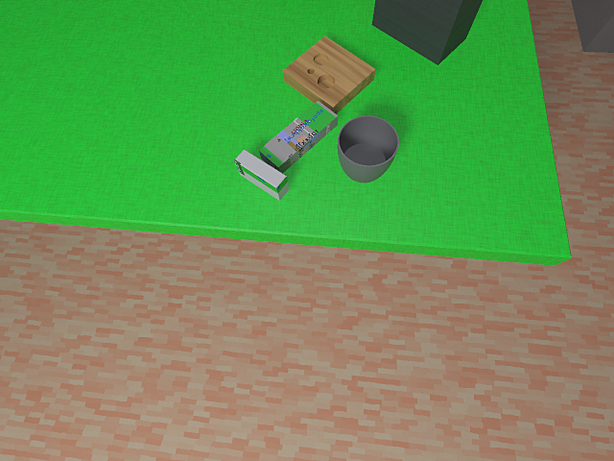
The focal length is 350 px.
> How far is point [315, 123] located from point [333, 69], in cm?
7.6
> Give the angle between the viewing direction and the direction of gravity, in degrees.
21
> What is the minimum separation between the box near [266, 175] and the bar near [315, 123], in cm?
0.8
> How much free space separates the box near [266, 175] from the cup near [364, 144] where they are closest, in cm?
5.4
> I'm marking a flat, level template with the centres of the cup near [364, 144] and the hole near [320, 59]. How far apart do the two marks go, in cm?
13.8
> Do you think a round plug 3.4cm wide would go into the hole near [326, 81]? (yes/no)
No
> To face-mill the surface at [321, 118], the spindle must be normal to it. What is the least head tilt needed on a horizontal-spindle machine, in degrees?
90
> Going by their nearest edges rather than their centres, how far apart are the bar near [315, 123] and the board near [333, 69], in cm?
0.4
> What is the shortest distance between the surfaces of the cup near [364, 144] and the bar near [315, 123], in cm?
2.8
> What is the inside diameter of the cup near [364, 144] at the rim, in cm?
5.4
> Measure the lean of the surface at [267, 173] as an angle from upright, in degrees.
89
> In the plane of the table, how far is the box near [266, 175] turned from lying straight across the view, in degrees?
36
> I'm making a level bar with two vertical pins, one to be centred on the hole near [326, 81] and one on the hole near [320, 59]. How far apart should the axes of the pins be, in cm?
3.3
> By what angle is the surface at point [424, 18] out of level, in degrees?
90
